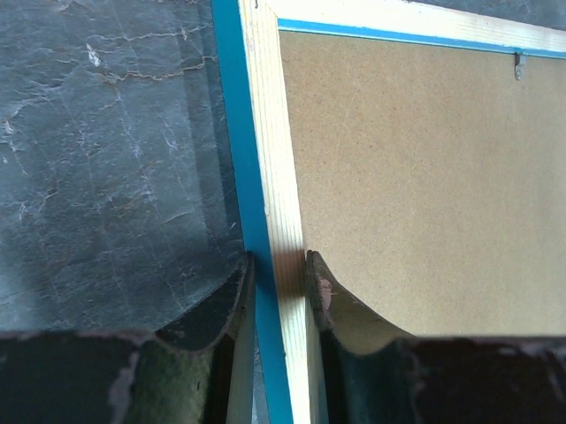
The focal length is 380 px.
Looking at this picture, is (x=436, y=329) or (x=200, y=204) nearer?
(x=200, y=204)

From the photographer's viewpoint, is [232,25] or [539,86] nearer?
[232,25]

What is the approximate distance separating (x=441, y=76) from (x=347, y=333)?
0.174 meters

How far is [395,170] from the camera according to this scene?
186mm

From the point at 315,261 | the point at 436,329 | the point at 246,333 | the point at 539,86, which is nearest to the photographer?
the point at 246,333

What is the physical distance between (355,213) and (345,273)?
0.090ft

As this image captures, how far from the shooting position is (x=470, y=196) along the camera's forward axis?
22.2cm

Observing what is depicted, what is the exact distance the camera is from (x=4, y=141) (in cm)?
10.8

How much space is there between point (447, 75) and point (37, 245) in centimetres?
20.3

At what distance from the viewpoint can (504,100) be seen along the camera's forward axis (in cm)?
23.9

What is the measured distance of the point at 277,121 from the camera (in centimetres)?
14.2

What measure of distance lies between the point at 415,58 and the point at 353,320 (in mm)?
156

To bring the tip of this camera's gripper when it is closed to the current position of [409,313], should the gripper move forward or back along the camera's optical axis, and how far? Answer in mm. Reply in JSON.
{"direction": "forward", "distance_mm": 47}

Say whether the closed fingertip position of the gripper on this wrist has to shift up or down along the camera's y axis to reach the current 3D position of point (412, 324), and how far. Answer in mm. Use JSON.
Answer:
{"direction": "down", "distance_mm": 40}

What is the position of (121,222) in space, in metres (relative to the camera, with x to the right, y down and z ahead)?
(-0.053, 0.003, 0.126)

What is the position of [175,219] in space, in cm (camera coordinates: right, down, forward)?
(-3.8, 0.3, 13.6)

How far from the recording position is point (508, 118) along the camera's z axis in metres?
0.242

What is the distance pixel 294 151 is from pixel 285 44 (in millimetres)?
41

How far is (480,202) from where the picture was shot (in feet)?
0.752

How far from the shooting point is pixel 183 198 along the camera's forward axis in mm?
137

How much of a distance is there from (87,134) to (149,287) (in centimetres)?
5.4

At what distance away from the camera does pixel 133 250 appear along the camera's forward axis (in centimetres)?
12.9

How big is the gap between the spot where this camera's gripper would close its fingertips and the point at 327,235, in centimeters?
2.6

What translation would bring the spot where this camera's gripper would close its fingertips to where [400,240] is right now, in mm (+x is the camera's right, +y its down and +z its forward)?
(59, -5, 41)

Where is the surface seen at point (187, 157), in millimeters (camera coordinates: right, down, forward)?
(-34, -20, 138)

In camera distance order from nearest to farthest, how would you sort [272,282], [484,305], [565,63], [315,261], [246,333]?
[246,333]
[272,282]
[315,261]
[484,305]
[565,63]

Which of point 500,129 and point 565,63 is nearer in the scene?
point 500,129
